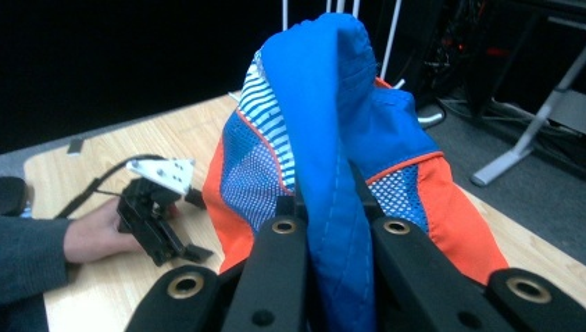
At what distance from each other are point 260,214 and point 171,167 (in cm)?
27.1

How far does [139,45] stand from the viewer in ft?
4.205

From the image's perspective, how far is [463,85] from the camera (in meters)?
2.021

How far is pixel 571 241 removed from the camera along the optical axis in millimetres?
1213

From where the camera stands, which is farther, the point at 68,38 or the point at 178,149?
the point at 68,38

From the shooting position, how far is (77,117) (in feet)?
4.415

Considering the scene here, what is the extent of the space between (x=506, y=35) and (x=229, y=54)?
54.06 inches

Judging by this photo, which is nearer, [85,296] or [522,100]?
[85,296]

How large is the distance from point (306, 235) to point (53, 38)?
4.807 feet

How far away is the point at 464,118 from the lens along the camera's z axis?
187.8 cm

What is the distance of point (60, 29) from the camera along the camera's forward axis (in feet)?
3.647

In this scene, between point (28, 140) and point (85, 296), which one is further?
point (28, 140)

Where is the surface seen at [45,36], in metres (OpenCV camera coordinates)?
(-0.914, -0.477, 1.104)

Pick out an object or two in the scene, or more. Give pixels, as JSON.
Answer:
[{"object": "cap", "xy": [332, 139]}]

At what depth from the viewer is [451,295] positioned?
0.052 metres

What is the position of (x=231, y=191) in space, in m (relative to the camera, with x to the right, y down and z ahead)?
(-0.026, 0.010, 0.125)

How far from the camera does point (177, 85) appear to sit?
4.852ft

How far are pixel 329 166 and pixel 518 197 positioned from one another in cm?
166.3
